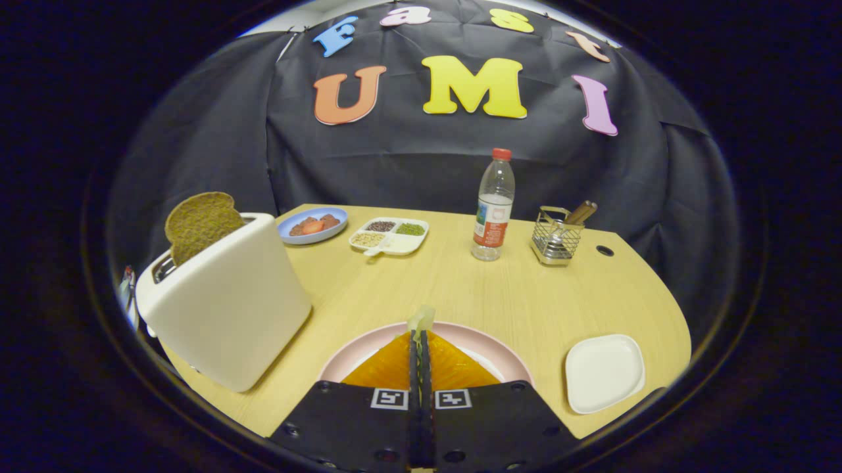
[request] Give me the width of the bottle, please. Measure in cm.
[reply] about 5.8 cm
